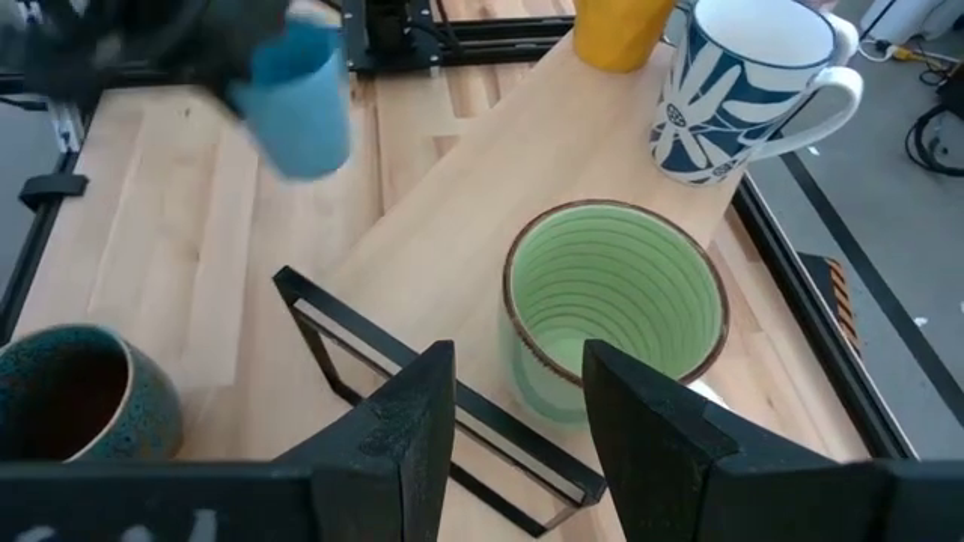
<question>Would tapping the patterned mug seen at [88, 396] from the right move it closer to the middle of the image?</question>
<answer>no</answer>
<question>Approaching the white blue-patterned mug seen at [761, 50] to sweep it apart from the green mug seen at [610, 279]: come at it from the right or left, in camera terms?</question>
<answer>left</answer>
<question>In a per-half count of items, which half's total, left or right, does the white blue-patterned mug seen at [761, 50] not add to?</question>
<answer>left</answer>
<question>Does reaching the green mug seen at [610, 279] with the camera take a longer move than reaching the patterned mug seen at [88, 396]?</question>
<answer>no</answer>
